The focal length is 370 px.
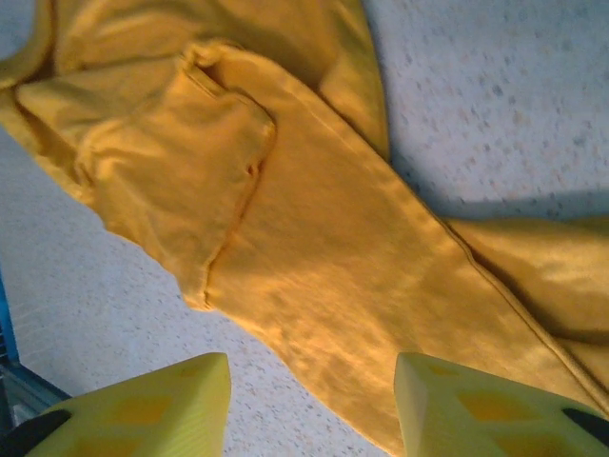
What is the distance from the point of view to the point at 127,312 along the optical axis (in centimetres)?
36.8

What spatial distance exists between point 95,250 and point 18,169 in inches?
6.33

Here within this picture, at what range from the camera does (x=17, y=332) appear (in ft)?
1.775

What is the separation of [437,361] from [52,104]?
1.171 feet

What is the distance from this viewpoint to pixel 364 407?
21.9cm

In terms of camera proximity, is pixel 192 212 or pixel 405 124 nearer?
pixel 405 124

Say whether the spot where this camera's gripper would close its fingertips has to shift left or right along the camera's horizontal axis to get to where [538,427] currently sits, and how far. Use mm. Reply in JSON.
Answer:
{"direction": "right", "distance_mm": 35}

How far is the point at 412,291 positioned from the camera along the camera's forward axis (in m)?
0.188

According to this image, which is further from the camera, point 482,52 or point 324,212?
point 324,212

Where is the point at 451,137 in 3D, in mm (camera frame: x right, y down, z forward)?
(71, -46, 180)

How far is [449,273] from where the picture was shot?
0.179 meters

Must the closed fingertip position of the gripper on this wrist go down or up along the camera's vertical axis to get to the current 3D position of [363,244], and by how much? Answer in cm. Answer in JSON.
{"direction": "up", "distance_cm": 2.8}

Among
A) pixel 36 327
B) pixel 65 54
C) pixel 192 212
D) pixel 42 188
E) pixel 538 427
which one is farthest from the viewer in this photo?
pixel 36 327

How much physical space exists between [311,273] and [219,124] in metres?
0.112

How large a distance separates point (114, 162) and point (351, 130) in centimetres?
21.2

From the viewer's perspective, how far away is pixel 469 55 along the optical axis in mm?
169

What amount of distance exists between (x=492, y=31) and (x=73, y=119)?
307 millimetres

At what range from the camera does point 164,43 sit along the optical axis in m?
0.258

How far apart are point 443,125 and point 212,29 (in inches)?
6.22

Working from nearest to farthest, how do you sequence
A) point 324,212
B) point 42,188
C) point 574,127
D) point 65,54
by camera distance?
1. point 574,127
2. point 324,212
3. point 65,54
4. point 42,188

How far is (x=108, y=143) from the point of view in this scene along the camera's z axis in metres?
0.293

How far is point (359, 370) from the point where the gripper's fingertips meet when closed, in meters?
0.133

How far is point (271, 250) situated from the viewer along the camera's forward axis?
9.01 inches

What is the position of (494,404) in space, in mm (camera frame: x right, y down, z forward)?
(36, 33, 70)

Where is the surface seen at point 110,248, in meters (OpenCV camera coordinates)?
(-0.189, 0.015, 0.359)

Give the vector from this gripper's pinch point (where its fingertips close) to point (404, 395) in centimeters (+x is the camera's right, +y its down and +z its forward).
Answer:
(2.1, 0.3, -0.8)

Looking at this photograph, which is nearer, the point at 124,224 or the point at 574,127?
the point at 574,127
